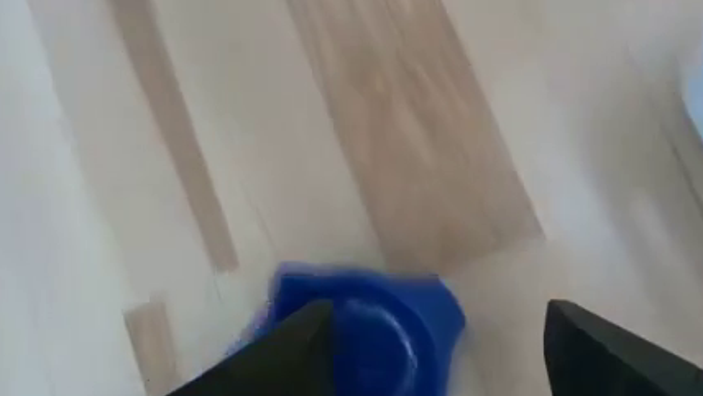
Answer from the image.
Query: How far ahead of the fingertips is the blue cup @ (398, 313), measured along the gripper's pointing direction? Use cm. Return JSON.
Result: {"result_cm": 2.1}
